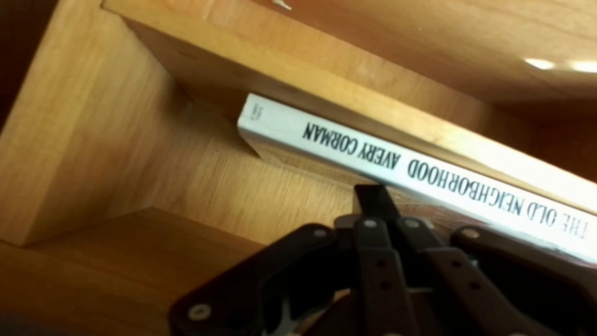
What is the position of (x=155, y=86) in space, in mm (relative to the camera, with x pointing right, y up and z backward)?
(-66, 38, -165)

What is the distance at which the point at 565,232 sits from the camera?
0.475ft

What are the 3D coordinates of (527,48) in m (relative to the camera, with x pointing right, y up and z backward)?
(0.124, 0.065, -0.194)

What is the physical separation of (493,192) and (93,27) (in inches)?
6.05

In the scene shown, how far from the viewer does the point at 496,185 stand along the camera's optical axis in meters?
0.142

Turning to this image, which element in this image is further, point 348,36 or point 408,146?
point 348,36

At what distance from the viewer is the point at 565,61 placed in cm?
19.3

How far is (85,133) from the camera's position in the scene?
0.118 meters

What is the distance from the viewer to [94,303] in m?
0.109

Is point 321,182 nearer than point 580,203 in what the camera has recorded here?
No

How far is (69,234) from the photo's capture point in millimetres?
132

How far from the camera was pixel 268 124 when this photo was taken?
0.457ft

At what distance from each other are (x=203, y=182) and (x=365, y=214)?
147 millimetres

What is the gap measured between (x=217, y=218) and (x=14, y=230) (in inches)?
5.86

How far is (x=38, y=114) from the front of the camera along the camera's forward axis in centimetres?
10.8

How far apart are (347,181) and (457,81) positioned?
13.1 cm

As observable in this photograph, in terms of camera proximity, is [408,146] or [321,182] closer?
[408,146]
